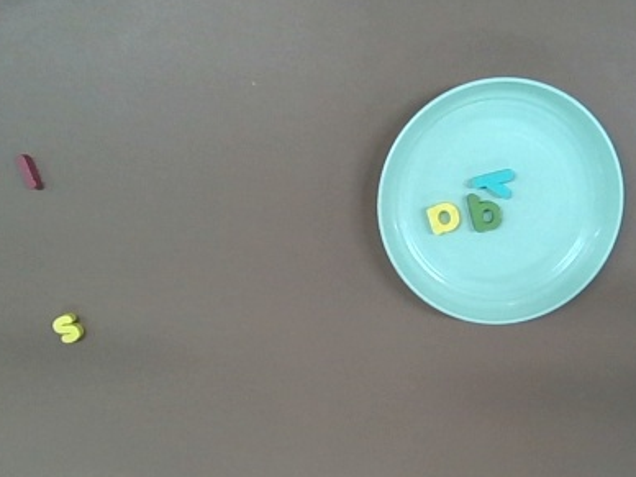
- Estimate, in the real 3D scene, the distance from the surface at column 33, row 295 to the surface at column 615, row 230. I need it in inches.
- 19.8 inches
- Give the depth of the surface at column 615, row 230 relative to the camera. I need it in inches.
- 19.3 inches
- What is the distance between the camera and the surface at column 282, row 82? I need it in inches.
- 20.9 inches
- From the camera, how far is the surface at column 135, row 363? I need it in inches.
- 23.3 inches
- Looking at this photo, is the surface at column 33, row 295 farther from the camera than the surface at column 500, row 0? Write 1 for yes and 0 for no.
- 1
- Camera-to-surface at column 145, row 295 range? I need it in inches.
- 22.8 inches
- What's the depth to the surface at column 633, row 427? I need it in inches.
- 21.5 inches
